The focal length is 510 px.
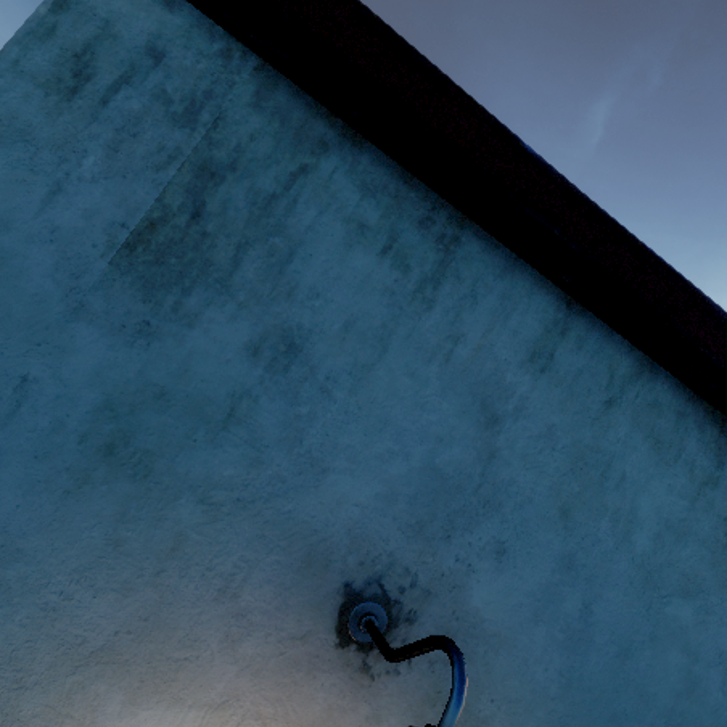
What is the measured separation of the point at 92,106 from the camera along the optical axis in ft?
4.38

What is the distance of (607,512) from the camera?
5.64 feet

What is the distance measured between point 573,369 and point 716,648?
1.12 m

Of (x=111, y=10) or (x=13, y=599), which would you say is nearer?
(x=13, y=599)

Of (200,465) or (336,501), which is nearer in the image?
(200,465)

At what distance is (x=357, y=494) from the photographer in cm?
149

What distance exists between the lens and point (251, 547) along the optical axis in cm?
140

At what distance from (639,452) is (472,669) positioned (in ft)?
2.93

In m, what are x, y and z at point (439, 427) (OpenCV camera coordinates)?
(0.23, 0.19, 1.57)

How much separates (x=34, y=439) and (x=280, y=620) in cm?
80

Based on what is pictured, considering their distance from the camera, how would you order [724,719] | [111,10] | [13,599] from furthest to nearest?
[724,719]
[111,10]
[13,599]

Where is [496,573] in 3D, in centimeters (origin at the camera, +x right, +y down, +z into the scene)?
(41, 65, 160)

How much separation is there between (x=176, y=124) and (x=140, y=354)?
634 mm

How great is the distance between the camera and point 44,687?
1.25 meters

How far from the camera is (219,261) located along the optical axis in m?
1.41

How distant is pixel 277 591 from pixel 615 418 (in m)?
1.21

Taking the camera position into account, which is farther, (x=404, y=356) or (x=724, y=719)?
(x=724, y=719)

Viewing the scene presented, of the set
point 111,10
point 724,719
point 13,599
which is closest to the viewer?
point 13,599

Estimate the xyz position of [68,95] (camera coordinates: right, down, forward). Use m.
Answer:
(-0.77, -0.69, 1.32)

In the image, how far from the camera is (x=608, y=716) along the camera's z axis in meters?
1.69

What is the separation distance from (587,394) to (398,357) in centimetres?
68

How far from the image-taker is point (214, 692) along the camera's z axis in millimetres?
1354

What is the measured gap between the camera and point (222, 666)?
136 cm
